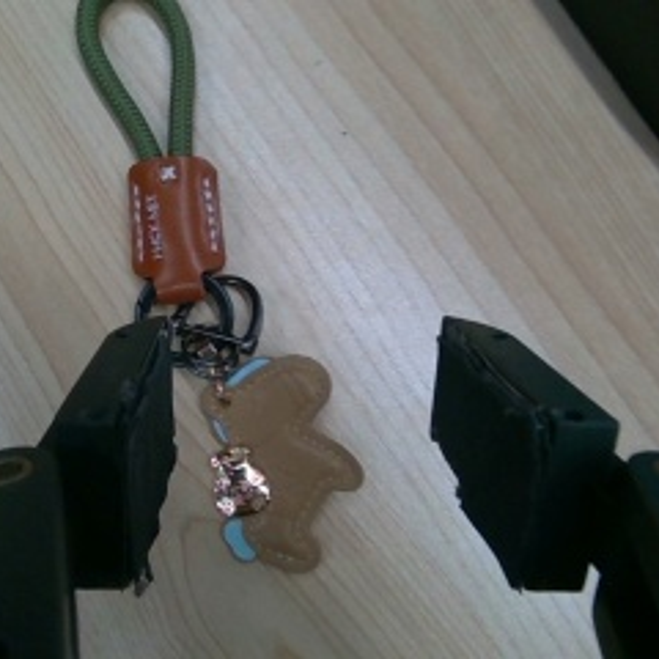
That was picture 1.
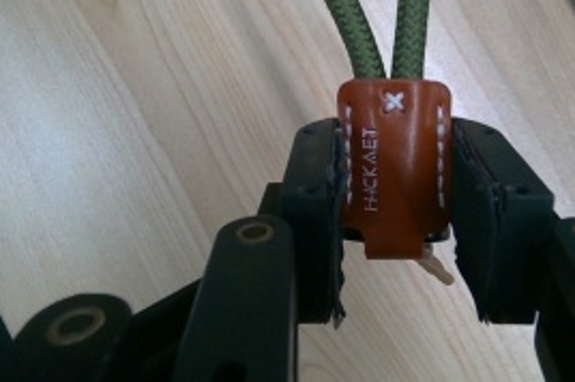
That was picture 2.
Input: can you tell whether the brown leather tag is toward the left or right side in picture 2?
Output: Right.
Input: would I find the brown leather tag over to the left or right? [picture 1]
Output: Left.
